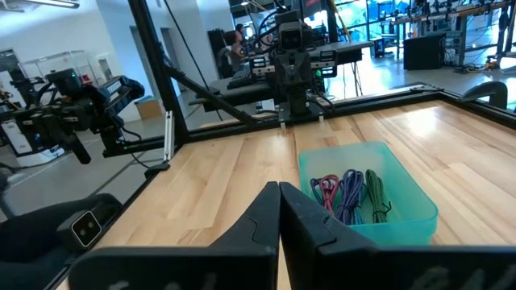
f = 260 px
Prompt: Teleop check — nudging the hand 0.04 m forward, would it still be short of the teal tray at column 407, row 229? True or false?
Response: true

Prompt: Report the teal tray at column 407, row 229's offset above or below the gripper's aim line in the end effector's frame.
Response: 0.095 m down

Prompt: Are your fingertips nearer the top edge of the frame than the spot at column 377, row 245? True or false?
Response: true

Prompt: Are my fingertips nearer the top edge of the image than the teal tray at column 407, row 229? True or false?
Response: true

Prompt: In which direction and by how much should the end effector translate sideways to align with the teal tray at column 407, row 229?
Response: 0.124 m to the right

